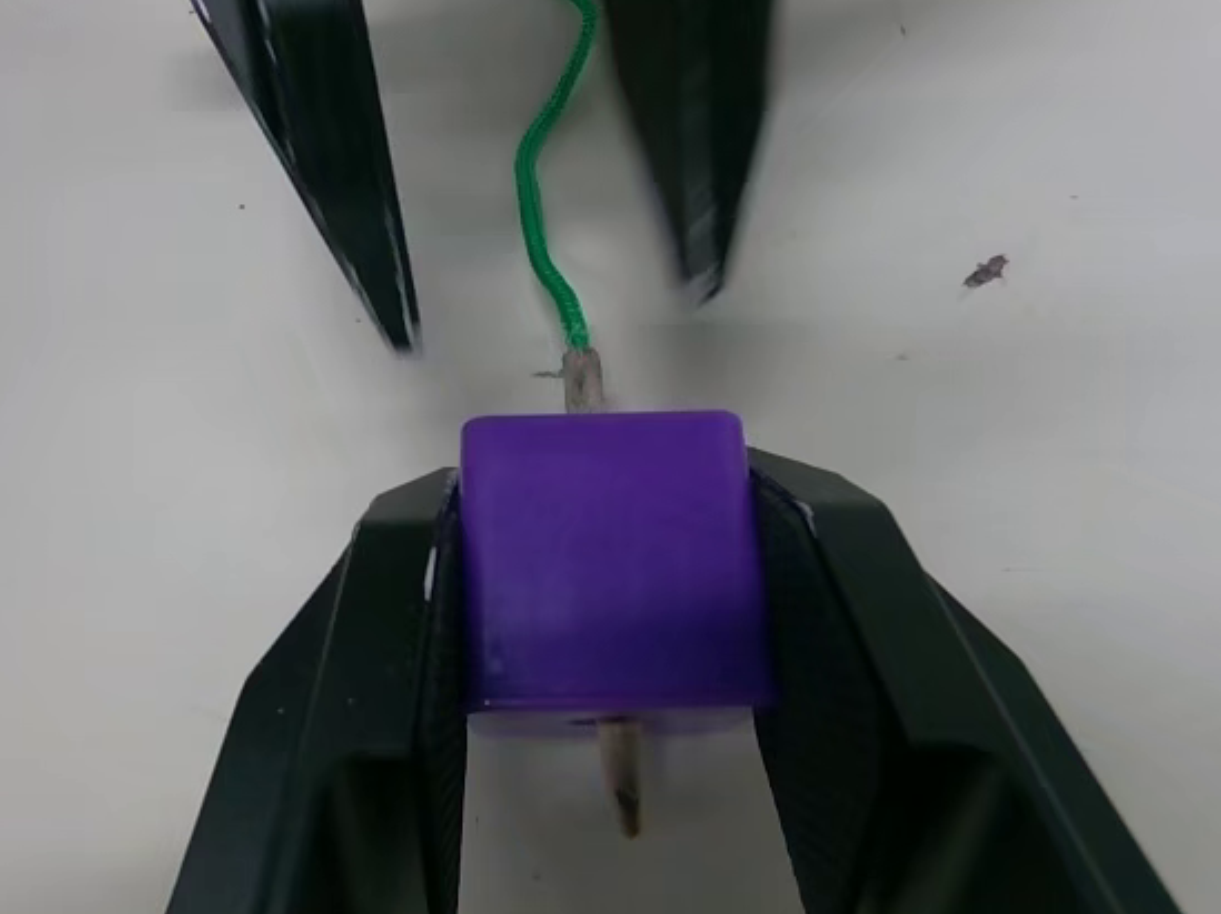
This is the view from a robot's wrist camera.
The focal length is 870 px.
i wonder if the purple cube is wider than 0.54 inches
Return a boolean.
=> True
